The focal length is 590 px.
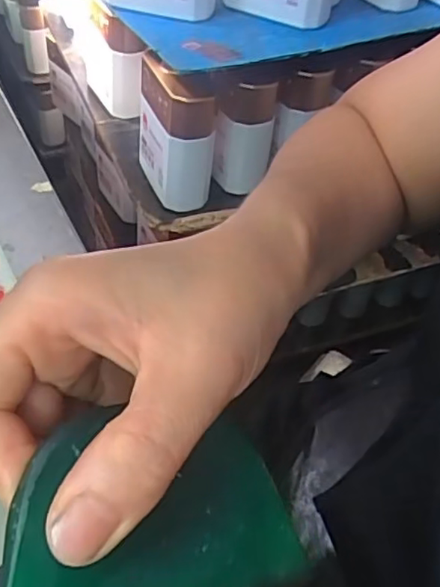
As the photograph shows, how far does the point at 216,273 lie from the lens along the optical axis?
0.172 metres

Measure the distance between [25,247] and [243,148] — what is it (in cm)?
30.4

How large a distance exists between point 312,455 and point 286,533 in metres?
0.186

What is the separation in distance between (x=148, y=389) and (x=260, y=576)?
0.220ft

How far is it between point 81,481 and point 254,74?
490mm

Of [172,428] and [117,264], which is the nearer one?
[172,428]

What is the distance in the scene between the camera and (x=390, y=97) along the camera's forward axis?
1.009ft

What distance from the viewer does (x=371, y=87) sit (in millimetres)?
330

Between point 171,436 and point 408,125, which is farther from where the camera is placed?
point 408,125

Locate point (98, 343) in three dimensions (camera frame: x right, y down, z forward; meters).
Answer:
(-0.032, 0.013, 0.158)

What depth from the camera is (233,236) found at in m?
0.189

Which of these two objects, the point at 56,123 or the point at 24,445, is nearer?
the point at 24,445

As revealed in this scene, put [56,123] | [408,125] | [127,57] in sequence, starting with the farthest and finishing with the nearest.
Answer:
[56,123]
[127,57]
[408,125]

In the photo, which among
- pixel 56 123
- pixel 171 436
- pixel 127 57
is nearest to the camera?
pixel 171 436

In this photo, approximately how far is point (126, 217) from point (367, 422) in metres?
0.610

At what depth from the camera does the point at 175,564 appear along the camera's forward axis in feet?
0.516

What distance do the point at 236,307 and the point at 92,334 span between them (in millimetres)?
40

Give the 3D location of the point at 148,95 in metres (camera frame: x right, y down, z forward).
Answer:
(-0.075, -0.206, 0.601)

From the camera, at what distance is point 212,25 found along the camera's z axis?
1.846 feet

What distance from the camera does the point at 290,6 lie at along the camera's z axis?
56.3 centimetres

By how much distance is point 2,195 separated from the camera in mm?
433

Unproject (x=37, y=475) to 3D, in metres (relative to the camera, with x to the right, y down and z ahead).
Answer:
(-0.044, 0.043, 0.144)

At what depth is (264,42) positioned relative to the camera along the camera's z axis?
0.544m
